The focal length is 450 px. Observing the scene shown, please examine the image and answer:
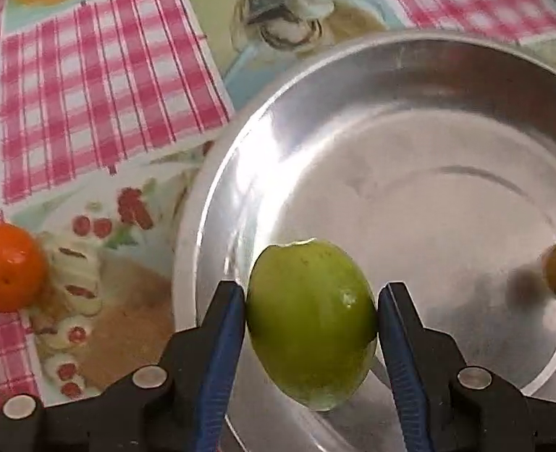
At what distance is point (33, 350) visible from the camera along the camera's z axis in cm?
16.5

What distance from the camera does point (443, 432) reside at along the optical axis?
0.069 m

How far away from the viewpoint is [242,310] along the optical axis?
0.119m

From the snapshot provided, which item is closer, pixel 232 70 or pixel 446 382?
pixel 446 382

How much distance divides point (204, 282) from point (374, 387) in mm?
76

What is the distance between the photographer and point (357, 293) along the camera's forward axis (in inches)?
4.59

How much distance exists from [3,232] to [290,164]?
0.405 ft

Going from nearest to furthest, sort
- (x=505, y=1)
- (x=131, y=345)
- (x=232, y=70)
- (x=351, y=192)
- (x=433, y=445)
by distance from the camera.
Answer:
(x=433, y=445) → (x=131, y=345) → (x=351, y=192) → (x=232, y=70) → (x=505, y=1)

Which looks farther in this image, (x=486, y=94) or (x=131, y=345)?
(x=486, y=94)

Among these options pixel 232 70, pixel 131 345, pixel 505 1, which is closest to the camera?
pixel 131 345

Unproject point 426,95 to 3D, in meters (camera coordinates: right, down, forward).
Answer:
(0.072, -0.062, 0.201)

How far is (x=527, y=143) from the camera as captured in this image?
0.647 ft

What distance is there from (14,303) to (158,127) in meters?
0.105

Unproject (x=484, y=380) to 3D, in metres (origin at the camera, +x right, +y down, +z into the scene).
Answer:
(0.039, 0.031, 0.076)

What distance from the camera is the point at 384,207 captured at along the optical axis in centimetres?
18.9

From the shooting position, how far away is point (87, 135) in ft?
0.665

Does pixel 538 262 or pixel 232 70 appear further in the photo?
pixel 232 70

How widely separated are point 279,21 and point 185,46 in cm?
5.4

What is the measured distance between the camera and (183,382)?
8.2 cm

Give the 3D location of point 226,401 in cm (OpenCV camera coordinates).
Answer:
(-1.1, 3.9, 9.2)

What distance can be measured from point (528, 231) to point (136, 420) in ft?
0.603

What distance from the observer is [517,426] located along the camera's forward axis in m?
0.063

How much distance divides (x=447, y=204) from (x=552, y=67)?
0.301 ft
